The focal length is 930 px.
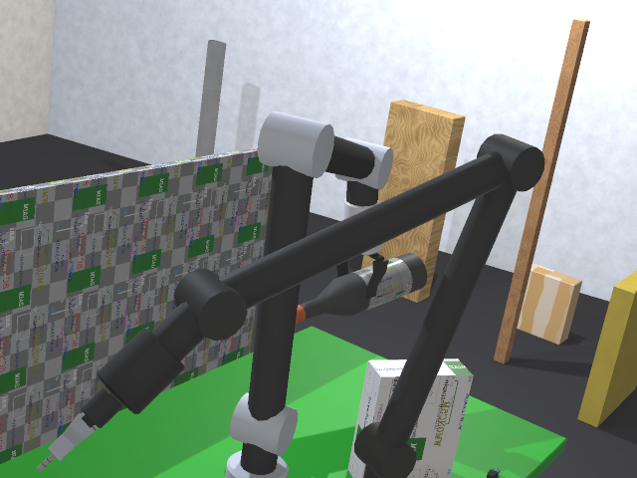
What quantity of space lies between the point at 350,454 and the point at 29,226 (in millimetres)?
662

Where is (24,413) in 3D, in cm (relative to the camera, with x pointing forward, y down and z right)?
(169.1, 31.7, -53.4)

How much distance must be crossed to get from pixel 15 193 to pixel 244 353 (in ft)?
2.773

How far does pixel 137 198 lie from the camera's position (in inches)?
69.24

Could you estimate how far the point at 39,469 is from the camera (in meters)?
1.024

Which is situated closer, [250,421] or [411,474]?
[250,421]

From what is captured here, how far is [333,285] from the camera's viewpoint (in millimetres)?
1715

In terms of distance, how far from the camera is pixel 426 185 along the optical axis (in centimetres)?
117.9

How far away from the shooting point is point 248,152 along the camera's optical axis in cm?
199.3

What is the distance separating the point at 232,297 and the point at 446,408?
60.0 centimetres

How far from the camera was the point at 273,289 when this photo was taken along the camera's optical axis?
1.086 meters

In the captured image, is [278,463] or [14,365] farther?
[14,365]

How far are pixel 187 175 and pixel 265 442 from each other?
64.0cm

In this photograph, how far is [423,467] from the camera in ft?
5.077

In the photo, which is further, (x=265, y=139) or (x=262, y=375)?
(x=262, y=375)

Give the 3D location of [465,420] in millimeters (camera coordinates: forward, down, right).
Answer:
(1792, 350, 283)

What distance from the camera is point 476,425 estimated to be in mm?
1780

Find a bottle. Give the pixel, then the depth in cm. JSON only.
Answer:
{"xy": [354, 286], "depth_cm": 171.3}
